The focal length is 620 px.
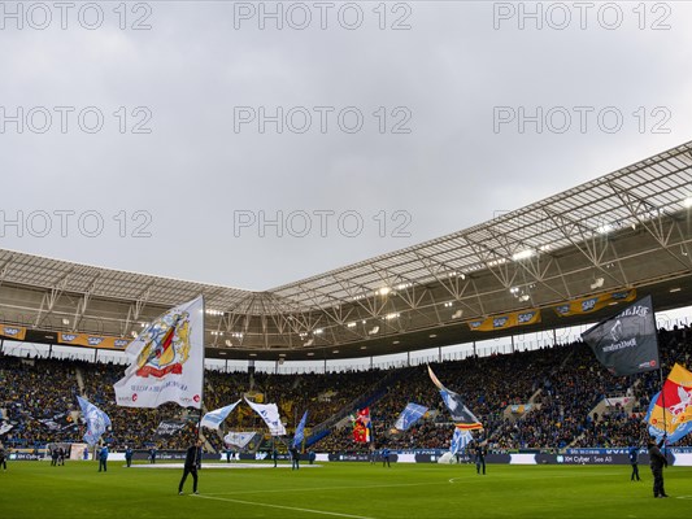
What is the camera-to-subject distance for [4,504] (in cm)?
1597

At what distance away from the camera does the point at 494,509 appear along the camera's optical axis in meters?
15.9

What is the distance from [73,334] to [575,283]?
168 ft

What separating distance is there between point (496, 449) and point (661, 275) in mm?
22181

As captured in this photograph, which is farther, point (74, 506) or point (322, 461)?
point (322, 461)

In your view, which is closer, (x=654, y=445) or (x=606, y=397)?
(x=654, y=445)

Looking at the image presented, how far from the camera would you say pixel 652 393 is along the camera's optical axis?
52.6 metres

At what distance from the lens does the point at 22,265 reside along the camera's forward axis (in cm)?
5960

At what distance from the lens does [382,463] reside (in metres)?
55.8

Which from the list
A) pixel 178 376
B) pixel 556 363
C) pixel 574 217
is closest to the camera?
pixel 178 376

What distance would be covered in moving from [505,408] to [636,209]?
93.0 feet

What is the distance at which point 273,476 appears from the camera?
33.1 meters

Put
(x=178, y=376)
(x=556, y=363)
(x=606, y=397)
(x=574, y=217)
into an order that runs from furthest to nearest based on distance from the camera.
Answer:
(x=556, y=363) > (x=606, y=397) > (x=574, y=217) > (x=178, y=376)

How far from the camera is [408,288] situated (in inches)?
2630

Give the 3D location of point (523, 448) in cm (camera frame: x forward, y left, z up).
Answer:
(5435, -1567, -1664)

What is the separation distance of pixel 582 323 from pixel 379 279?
23.0m

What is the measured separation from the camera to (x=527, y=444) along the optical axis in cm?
5549

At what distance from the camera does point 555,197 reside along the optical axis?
142 ft

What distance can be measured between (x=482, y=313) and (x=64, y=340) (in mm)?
43726

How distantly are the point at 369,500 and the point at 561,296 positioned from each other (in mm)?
39997

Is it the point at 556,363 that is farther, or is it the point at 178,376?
the point at 556,363

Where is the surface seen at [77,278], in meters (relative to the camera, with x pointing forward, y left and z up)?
(63.71, 27.23, -1.91)

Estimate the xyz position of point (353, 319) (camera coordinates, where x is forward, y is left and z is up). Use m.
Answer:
(72.06, -0.92, -7.01)
